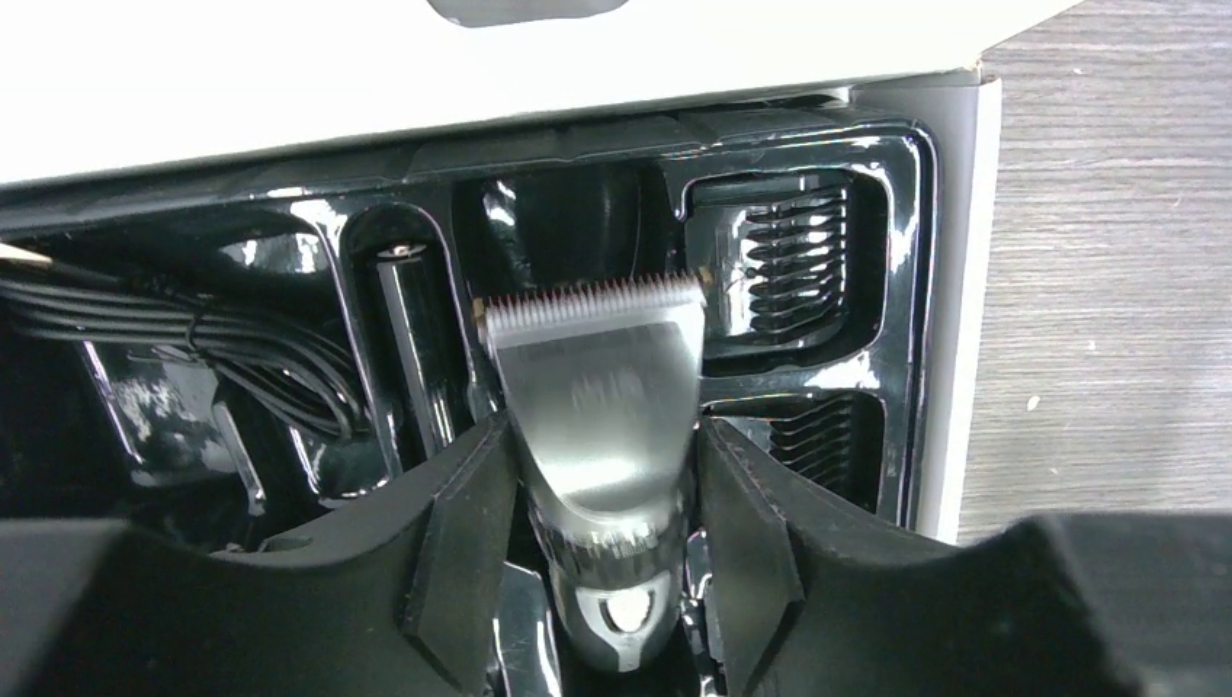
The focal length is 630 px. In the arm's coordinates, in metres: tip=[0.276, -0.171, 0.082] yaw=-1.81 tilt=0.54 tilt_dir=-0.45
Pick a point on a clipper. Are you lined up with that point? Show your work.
Clipper: pixel (592, 344)
Where the gripper would land: (602, 427)
Gap right in the picture ≈ -0.004 m
Gap up in the picture ≈ 0.027 m
Picture right, in the arm's axes = (cos(yaw), sin(yaw)) = (cos(-1.81), sin(-1.81)) = (-0.237, -0.972)
Picture up, in the arm's axes = (-sin(yaw), cos(yaw)) = (0.972, -0.237)
Move = gap right * picture right + gap up * picture up = -0.004 * (-0.237, -0.972) + 0.027 * (0.972, -0.237) = (0.027, -0.003) m
Target = tip + move = (0.276, -0.171) + (0.027, -0.003) = (0.303, -0.174) m
Distance to move = sqrt(0.027^2 + (-0.003)^2) = 0.027 m
Lined up (within 0.02 m)? 0.027 >= 0.02, so no
